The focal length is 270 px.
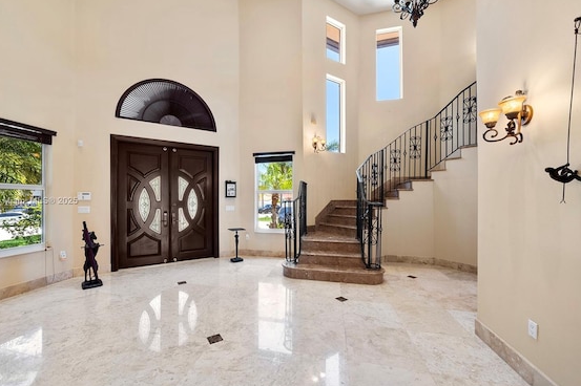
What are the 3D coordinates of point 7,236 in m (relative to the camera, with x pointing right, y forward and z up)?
(-4.04, 3.66, -0.62)

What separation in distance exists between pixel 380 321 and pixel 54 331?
3418 millimetres

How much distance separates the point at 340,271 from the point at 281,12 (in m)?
5.74

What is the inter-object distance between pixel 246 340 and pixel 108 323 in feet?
5.16

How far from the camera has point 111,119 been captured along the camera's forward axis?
4.82 metres

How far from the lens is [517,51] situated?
2.27m

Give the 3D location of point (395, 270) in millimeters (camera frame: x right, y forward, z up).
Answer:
(1954, 5080, -1449)

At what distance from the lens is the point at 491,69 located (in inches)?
103

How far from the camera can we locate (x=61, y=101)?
14.2ft

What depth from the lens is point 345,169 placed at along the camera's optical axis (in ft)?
22.5

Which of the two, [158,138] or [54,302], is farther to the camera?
[158,138]

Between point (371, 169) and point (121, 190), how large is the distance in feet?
18.0

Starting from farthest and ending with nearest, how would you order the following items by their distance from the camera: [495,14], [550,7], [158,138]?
[158,138], [495,14], [550,7]

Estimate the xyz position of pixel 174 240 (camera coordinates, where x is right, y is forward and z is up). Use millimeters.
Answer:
(-2417, 5486, -1000)

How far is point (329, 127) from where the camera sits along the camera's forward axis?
6762 millimetres

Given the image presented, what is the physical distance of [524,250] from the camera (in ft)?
6.94

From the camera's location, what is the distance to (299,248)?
4822 mm

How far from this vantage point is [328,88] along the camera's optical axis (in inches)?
268

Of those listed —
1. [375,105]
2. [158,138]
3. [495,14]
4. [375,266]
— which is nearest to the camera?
[495,14]

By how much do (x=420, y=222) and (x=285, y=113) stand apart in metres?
3.68

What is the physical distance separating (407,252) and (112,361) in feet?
17.1

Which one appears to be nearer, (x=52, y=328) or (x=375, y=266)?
(x=52, y=328)

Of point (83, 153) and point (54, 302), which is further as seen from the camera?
point (83, 153)
